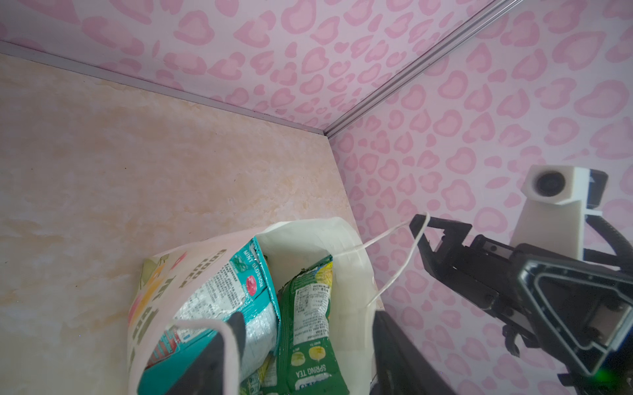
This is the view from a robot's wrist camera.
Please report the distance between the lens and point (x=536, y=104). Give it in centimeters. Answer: 53.0 cm.
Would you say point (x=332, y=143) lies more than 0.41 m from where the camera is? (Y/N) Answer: Y.
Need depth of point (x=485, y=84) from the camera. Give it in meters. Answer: 0.586 m.
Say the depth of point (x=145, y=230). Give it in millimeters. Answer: 334 mm.
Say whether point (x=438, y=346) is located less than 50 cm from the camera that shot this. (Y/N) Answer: N.
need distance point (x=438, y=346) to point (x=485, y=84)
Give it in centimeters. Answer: 73.5 cm.
